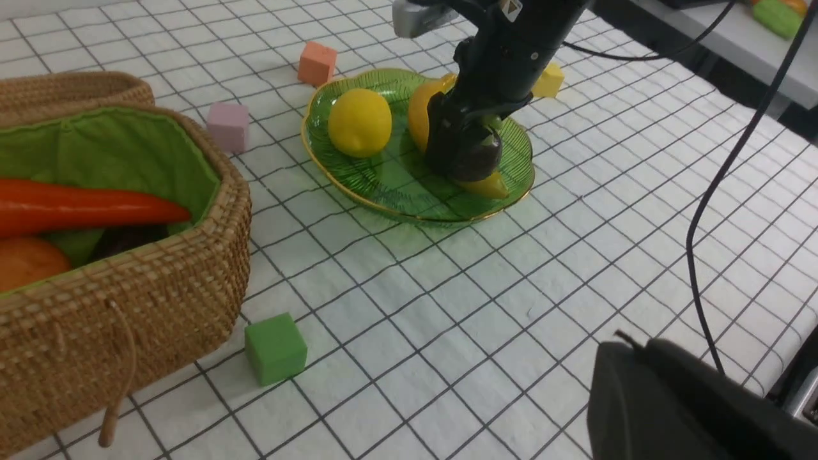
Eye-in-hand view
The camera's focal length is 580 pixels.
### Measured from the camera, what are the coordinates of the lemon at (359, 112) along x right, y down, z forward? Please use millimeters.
-55, -127, 588

